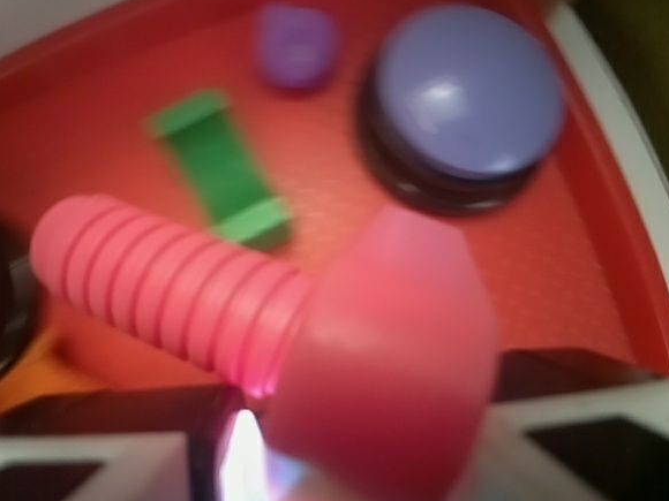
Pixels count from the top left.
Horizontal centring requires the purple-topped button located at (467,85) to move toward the left.
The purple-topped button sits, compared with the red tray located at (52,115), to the right in the photo.
